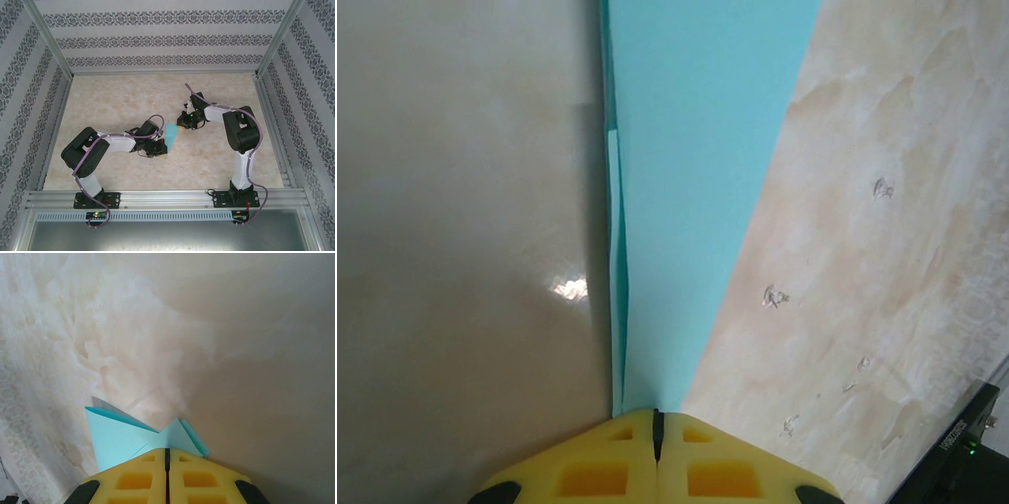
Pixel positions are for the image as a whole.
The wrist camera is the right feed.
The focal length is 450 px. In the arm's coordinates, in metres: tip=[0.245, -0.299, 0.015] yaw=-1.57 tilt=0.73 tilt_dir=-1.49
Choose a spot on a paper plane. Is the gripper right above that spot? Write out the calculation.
Paper plane: pixel (685, 170)
Spot straight below the gripper: (648, 431)
Offset right in the picture ≈ 0.004 m
Offset up in the picture ≈ 0.055 m
Picture right, in the arm's axes = (cos(yaw), sin(yaw)) = (cos(-1.57), sin(-1.57)) = (0.001, -1.000)
Picture up, in the arm's axes = (-sin(yaw), cos(yaw)) = (1.000, 0.001)
Move = offset right · picture right + offset up · picture up = 0.004 · (0.001, -1.000) + 0.055 · (1.000, 0.001) = (0.055, -0.004) m
Goal = tip + move = (0.245, -0.299) + (0.055, -0.004) = (0.300, -0.303) m
Distance to move = √(0.055² + (-0.004)²) = 0.055 m
Lined up (within 0.02 m)? 0.055 ≥ 0.02, so no
